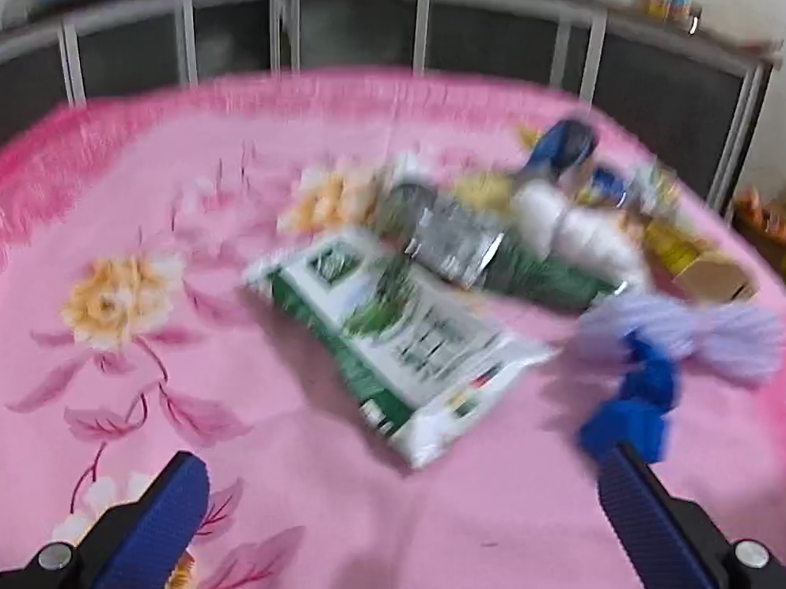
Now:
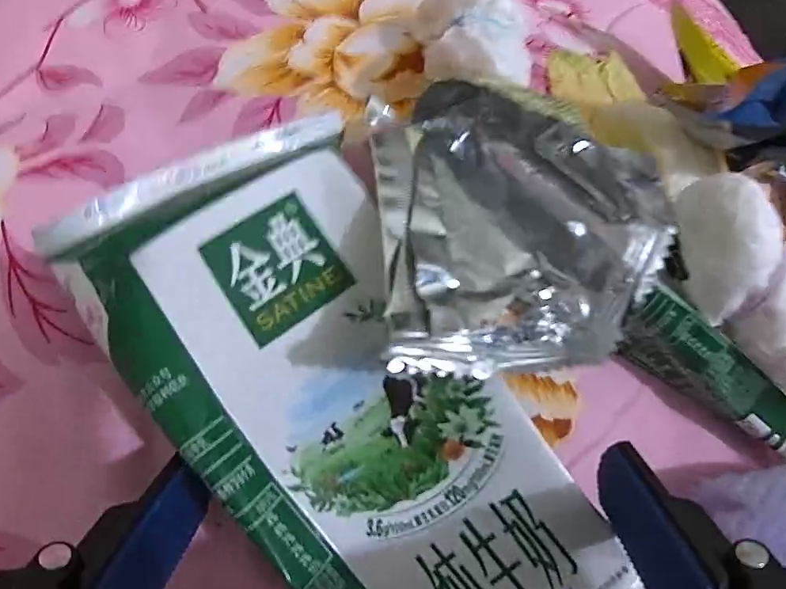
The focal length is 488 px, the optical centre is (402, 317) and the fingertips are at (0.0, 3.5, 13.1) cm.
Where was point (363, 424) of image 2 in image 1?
[369, 305]
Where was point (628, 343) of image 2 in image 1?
[511, 288]
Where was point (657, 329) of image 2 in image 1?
[512, 270]
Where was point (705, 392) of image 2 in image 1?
[555, 293]
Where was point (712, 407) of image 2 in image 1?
[572, 302]
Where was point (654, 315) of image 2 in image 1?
[507, 264]
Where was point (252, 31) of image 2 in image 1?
[289, 206]
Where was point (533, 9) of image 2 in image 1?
[442, 165]
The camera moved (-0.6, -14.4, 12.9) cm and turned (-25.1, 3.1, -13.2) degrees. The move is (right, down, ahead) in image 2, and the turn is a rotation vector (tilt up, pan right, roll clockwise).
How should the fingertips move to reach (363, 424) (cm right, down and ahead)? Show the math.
In image 1: (369, 305)
Lens distortion: small
With the camera's turn undone = (369, 305) rotated by (25.1, -3.1, 13.2) degrees = (368, 63)
Parallax in y = 63 - 424 = -361 px
Pixels from centre = 63 - 317 = -254 px
Depth = (focal length × move down - pixels from centre × move ahead) / parallax = (488 × (-14.4) - (-254) × 12.9) / (-361) = (-7027.2 - (-3276.6)) / (-361) = -3750.6 / (-361) = 10.4 cm
Right of the camera = (x - centre x) × depth / focal length = (363 - 402) × 10.4 / 488 = -0.8 cm
Down from the camera = (y - centre y) × depth / focal length = (424 - 317) × 10.4 / 488 = 2.3 cm
From the fingertips = (right, down, depth) - fingertips = (-0.8, 2.3, 10.4) - (0.0, 3.5, 13.1) = (-0.8, -1.2, -2.7) cm
Would the fingertips close on that exact spot? no
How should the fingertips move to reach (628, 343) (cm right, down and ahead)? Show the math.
In image 1: (511, 288)
Lens distortion: large, but it mostly cancels out here
With the camera's turn undone = (511, 288) rotated by (25.1, -3.1, 13.2) degrees = (526, 84)
Parallax in y = 84 - 343 = -259 px
Pixels from centre = 84 - 317 = -233 px
Depth = (focal length × move down - pixels from centre × move ahead) / parallax = (488 × (-14.4) - (-233) × 12.9) / (-259) = (-7027.2 - (-3005.7)) / (-259) = -4021.5 / (-259) = 15.5 cm
Right of the camera ≈ 7.8 cm
Down from the camera ≈ 0.9 cm
From the fingertips = (right, down, depth) - fingertips = (7.8, 0.9, 15.5) - (0.0, 3.5, 13.1) = (7.8, -2.6, 2.4) cm
Would the fingertips close on that exact spot? no
